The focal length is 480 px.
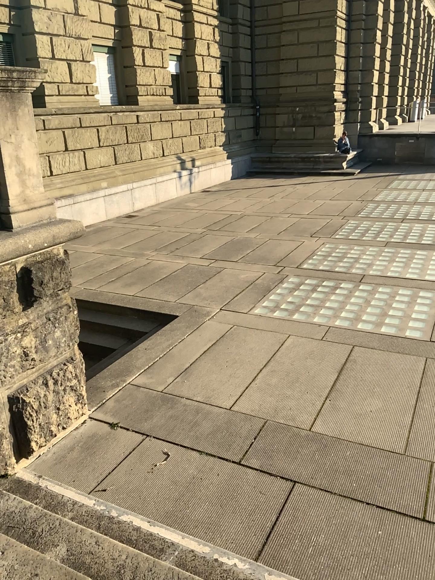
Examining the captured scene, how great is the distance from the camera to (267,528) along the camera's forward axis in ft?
10.0

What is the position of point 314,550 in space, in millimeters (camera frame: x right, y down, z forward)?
(593, 1608, 2900)

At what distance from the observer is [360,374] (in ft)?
15.4

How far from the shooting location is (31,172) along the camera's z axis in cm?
349

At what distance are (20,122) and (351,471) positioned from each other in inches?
134

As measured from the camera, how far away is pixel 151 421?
4.21m

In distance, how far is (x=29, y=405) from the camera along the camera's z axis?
363 centimetres

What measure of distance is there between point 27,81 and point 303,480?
134 inches

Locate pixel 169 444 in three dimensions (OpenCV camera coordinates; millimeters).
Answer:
(-377, 1299, 3898)

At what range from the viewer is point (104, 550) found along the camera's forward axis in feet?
8.63

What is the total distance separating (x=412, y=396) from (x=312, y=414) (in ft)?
3.06

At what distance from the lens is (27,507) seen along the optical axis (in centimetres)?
299

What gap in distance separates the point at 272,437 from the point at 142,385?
59.2 inches

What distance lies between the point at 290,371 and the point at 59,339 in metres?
2.26

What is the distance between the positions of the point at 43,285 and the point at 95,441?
1.38 metres

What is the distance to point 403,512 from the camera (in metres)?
3.13

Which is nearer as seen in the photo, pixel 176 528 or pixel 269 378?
pixel 176 528

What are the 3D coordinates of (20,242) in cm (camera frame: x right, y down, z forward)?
(-135, -28, 332)

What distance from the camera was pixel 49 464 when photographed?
3658mm
